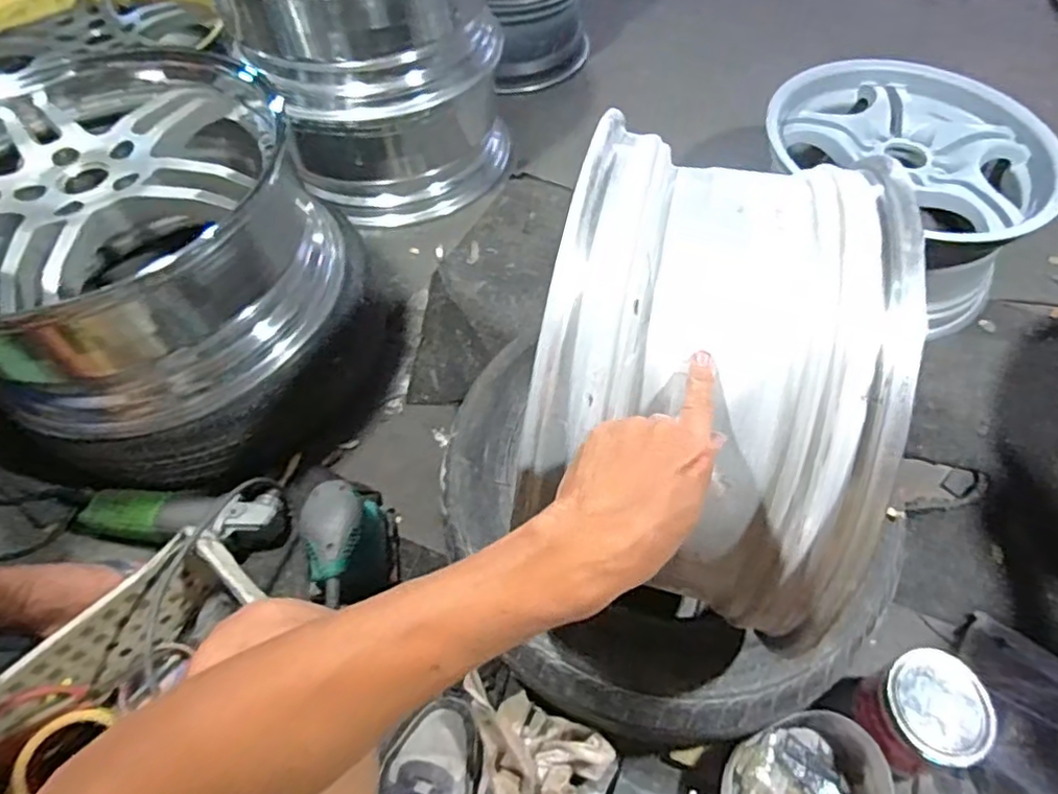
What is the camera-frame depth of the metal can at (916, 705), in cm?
69.7
